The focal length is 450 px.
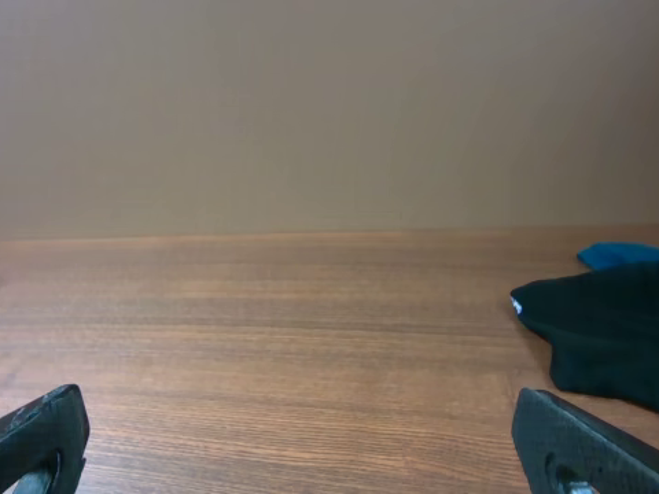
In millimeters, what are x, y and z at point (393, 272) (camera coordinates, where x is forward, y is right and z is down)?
(521, 73, 29)

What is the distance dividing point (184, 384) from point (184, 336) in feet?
0.23

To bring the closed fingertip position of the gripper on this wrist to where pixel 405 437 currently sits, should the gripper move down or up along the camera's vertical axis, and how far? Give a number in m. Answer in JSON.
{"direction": "down", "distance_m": 0.098}

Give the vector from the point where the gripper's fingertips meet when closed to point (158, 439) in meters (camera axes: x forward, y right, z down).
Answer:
(0.231, -0.123, 0.109)

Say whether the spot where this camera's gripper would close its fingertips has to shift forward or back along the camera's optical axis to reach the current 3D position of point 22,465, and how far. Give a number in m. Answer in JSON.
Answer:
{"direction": "back", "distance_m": 0.024}

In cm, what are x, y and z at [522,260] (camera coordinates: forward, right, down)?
(51.9, 22.1, 1.5)

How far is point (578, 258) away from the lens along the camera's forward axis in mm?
512

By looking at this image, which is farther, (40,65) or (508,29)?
(40,65)

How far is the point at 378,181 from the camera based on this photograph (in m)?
0.60

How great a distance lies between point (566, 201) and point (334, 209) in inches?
11.79

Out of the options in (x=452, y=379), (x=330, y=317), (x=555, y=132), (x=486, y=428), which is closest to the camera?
(x=486, y=428)

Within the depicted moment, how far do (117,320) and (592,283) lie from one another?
48.1 centimetres

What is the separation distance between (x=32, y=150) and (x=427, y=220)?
589 millimetres

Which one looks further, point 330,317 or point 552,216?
point 552,216

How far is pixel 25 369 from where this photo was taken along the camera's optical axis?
412mm

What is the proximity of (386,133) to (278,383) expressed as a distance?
344mm

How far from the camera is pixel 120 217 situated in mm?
677

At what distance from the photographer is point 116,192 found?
657 mm

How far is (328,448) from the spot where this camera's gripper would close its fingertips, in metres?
0.24

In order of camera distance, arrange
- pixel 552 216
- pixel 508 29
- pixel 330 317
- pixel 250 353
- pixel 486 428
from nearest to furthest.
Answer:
1. pixel 486 428
2. pixel 250 353
3. pixel 330 317
4. pixel 508 29
5. pixel 552 216

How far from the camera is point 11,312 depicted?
0.51 meters

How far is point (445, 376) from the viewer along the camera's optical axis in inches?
14.28

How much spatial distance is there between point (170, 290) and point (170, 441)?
0.23 metres

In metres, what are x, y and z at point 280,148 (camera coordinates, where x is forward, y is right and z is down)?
(0.594, -0.066, -0.132)

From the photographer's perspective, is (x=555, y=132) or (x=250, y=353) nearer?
(x=250, y=353)

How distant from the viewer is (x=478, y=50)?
0.51 m

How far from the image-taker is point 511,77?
520 millimetres
